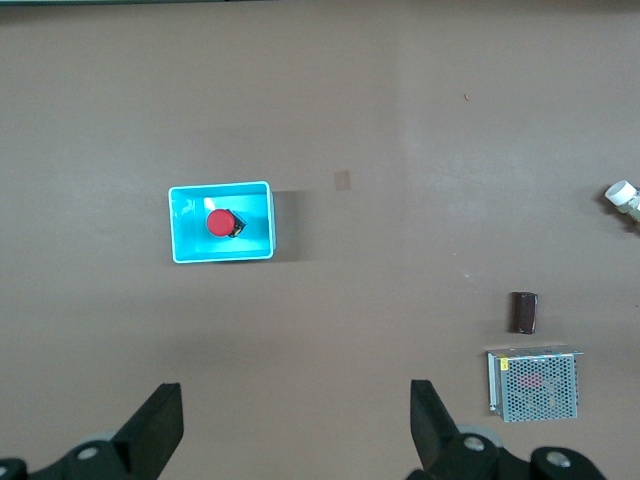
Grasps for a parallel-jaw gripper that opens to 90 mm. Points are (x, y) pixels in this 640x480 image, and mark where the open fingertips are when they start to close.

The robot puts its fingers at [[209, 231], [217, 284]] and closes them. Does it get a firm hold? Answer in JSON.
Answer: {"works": false, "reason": "finger_hits_object"}

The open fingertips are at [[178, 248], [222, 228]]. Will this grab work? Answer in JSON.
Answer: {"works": false, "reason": "finger_hits_object"}

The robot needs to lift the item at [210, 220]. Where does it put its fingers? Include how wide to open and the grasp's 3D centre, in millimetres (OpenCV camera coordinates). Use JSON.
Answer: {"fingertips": [[224, 243], [226, 202]], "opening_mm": 60, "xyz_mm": [-142, -31, 565]}

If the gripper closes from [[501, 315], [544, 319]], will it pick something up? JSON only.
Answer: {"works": true}

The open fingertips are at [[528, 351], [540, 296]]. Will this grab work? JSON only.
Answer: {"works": false, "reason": "slips"}

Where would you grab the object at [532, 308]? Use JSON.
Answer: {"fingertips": [[516, 339], [532, 285]]}

